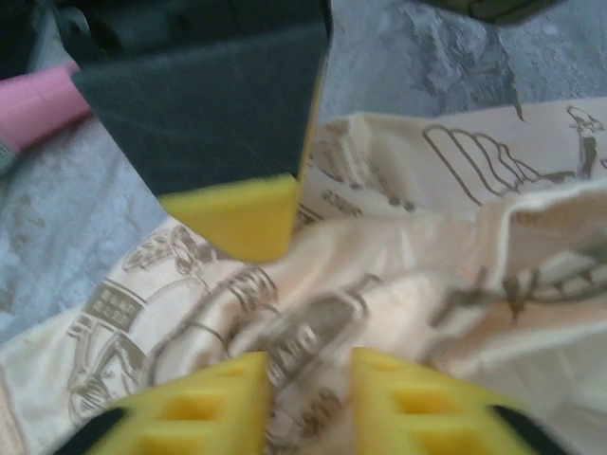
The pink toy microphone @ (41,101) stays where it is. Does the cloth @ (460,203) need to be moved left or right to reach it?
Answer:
Left.
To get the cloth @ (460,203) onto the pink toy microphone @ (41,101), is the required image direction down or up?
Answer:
Up.
